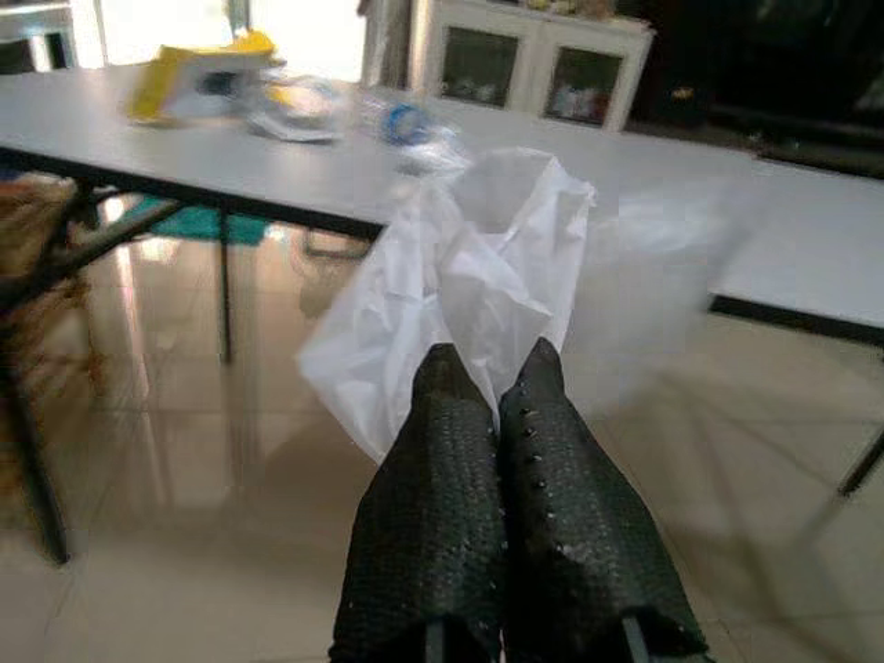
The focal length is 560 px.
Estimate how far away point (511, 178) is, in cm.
13.8
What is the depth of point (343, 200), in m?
0.499
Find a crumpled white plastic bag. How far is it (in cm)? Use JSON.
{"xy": [470, 276], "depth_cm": 9.9}
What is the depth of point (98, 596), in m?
0.828
